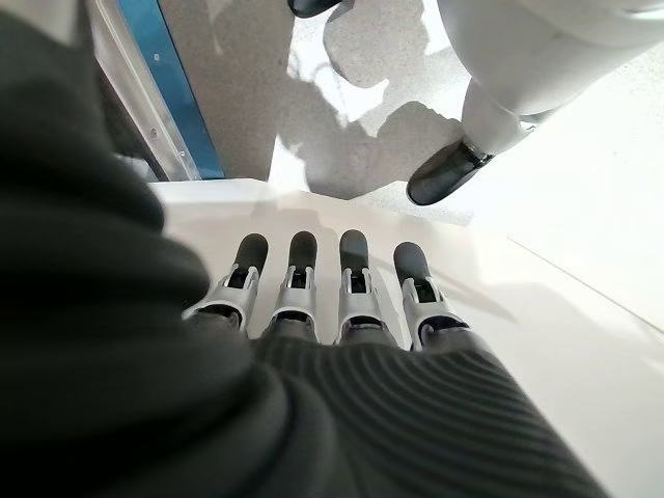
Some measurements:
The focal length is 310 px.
Give the 3D distance separating point (287, 128) and point (144, 384). [millimeters] Roughly is fine. Say it as you would aloud. Five hundred seventy-six millimetres.
What's the depth to point (543, 135) (millimeters)? Roughly is fine. Say it as you would aloud. Four hundred eighty-two millimetres.
When you look at this photo, can you tell me which of the two, point (287, 128) or point (451, 143), is positioned farther away from the camera that took it? Point (287, 128).
